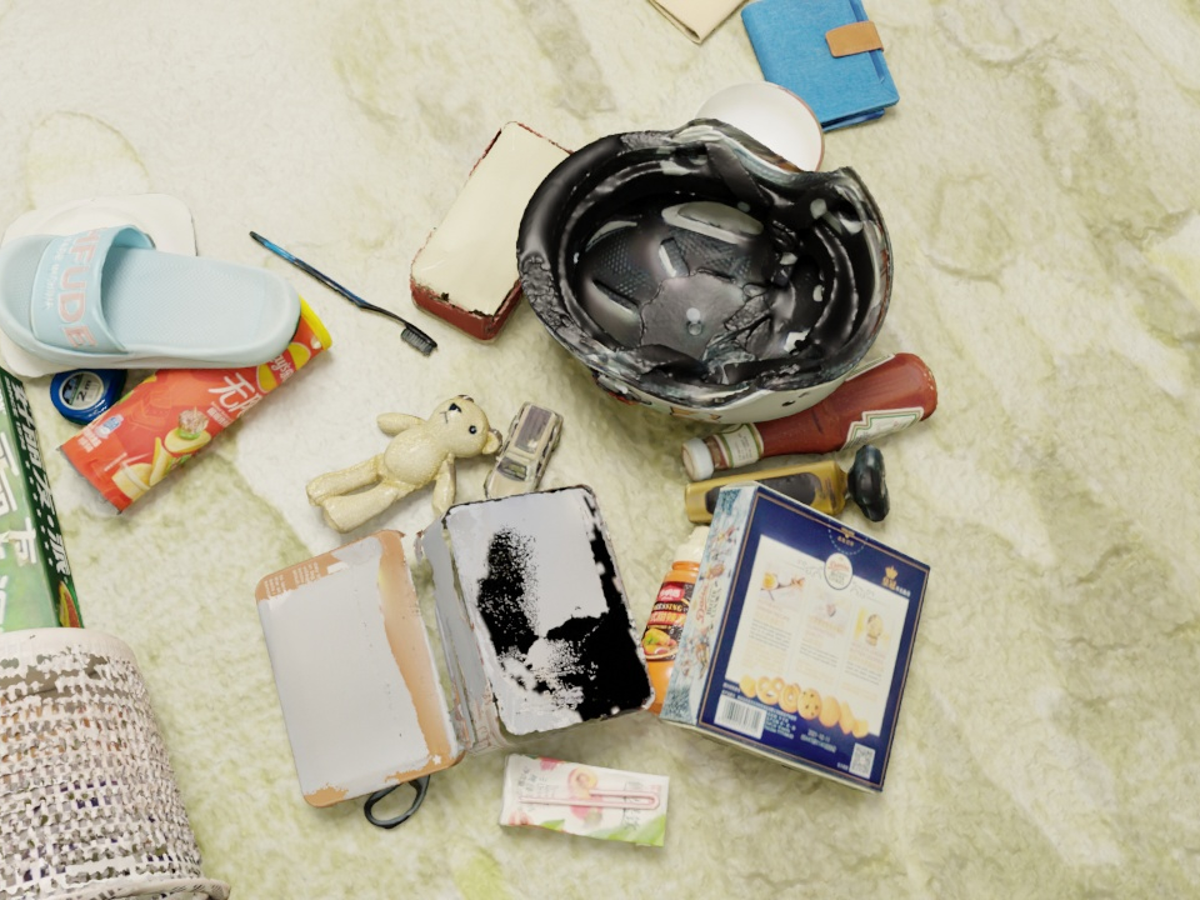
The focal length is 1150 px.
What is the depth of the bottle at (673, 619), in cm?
87.8
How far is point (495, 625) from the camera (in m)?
0.772
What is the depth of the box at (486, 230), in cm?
93.9
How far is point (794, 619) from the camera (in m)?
0.824
